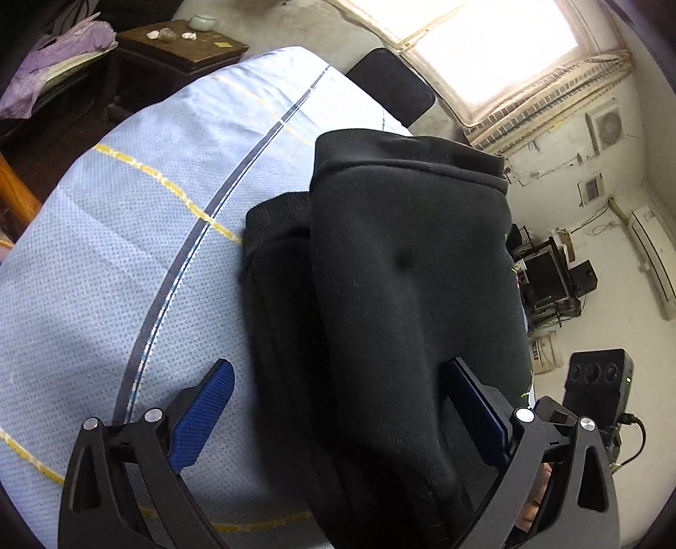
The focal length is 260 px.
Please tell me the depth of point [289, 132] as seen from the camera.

0.220 m

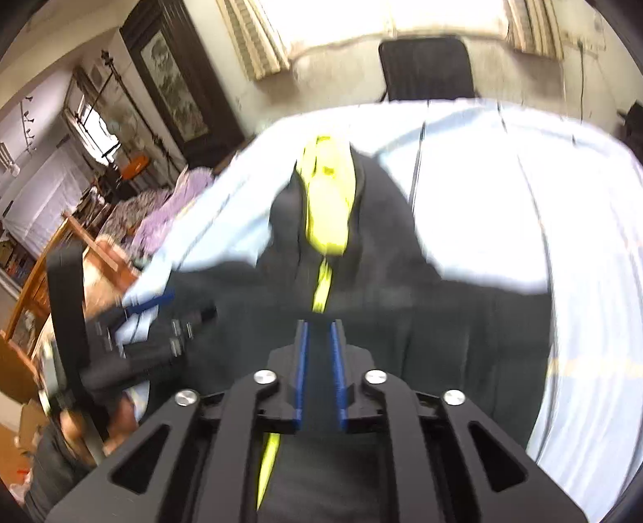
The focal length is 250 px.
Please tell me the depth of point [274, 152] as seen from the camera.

0.490 m

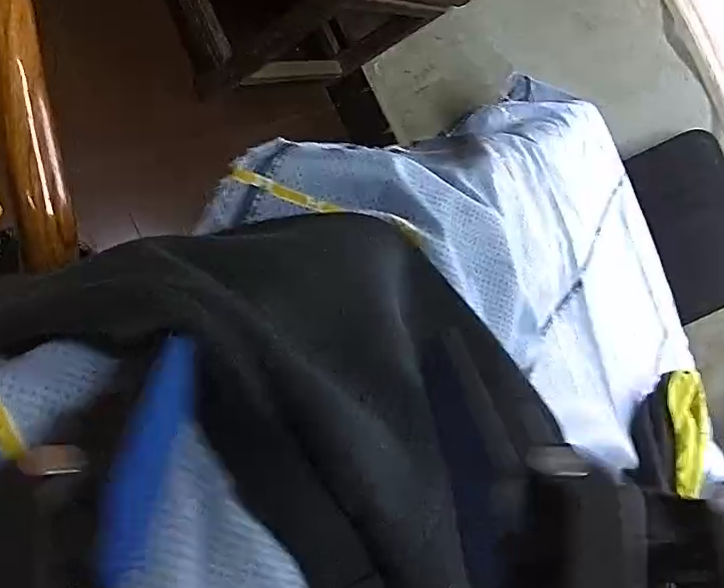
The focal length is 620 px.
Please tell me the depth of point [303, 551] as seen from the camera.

0.138 m

